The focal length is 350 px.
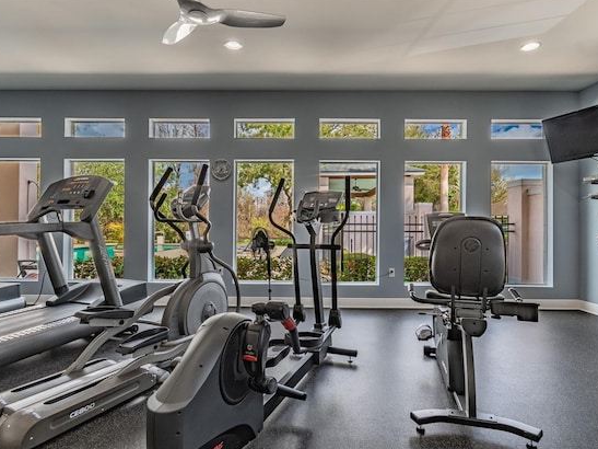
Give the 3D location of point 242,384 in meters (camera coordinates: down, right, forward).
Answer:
(0.82, -0.29, 1.79)

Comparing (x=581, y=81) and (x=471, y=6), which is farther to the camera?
(x=581, y=81)

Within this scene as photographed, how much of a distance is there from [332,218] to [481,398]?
1.80 metres

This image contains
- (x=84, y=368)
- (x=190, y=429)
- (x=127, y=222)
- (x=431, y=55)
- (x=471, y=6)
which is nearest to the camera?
(x=190, y=429)

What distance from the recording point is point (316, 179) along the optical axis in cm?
546

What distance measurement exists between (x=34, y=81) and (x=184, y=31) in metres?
3.82

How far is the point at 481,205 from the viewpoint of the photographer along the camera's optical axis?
17.7 ft

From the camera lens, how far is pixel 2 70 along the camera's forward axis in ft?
15.8

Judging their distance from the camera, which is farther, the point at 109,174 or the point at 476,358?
the point at 109,174

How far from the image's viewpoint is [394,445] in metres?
1.98

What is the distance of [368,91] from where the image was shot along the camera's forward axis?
545cm

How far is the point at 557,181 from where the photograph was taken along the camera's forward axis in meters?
5.36

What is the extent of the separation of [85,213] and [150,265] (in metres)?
2.81

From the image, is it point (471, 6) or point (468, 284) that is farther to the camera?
point (471, 6)

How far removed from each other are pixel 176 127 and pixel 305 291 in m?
3.33

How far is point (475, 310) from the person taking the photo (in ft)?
6.78

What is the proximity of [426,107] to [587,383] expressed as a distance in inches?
160

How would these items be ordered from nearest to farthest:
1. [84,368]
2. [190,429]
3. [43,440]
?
[190,429] < [43,440] < [84,368]

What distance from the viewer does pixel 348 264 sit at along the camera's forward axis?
5.61 meters

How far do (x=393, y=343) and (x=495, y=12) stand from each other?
344cm

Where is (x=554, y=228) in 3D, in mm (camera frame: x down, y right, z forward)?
(59, 3892, 5339)

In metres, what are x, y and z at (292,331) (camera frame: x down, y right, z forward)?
(0.65, -0.04, 2.12)

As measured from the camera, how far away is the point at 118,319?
2.44 m
